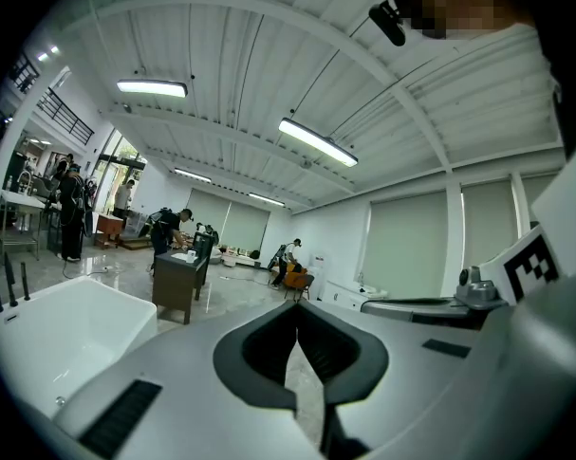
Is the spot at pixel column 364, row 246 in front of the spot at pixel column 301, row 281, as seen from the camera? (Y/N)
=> Y
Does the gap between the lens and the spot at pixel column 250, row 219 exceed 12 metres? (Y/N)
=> N
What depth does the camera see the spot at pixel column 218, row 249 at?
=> 5.01 metres
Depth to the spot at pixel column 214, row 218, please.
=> 4.60 metres
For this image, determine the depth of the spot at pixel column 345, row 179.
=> 2.90 metres
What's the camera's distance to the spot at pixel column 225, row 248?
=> 4.75 metres
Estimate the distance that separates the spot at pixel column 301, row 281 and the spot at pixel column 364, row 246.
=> 1.66 metres
